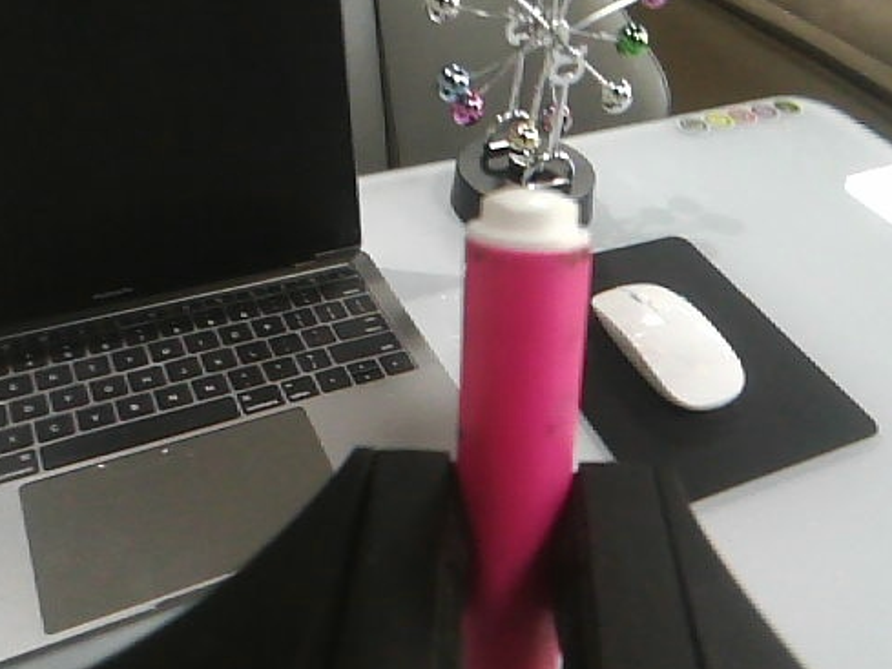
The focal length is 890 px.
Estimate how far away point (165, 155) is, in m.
0.498
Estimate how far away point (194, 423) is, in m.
0.460
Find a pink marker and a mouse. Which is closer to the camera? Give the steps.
Pink marker: pixel (528, 247), depth ≈ 9.4 cm
Mouse: pixel (679, 350), depth ≈ 53.0 cm
Depths: 9.4 < 53.0
Answer: pink marker
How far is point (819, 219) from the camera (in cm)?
70.7
